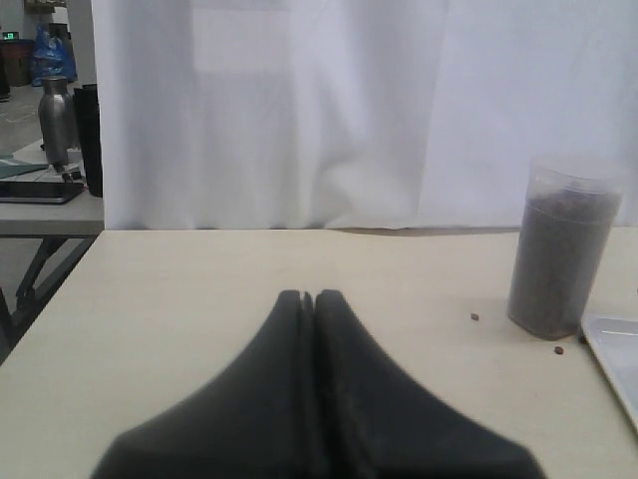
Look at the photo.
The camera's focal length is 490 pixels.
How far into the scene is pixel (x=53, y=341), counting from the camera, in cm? 50.0
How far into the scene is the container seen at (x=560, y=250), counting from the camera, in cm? 46.8
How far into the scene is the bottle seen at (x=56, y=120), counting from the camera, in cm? 103.5
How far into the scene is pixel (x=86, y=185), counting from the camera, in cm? 96.6
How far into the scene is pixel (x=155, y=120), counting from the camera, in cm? 67.9
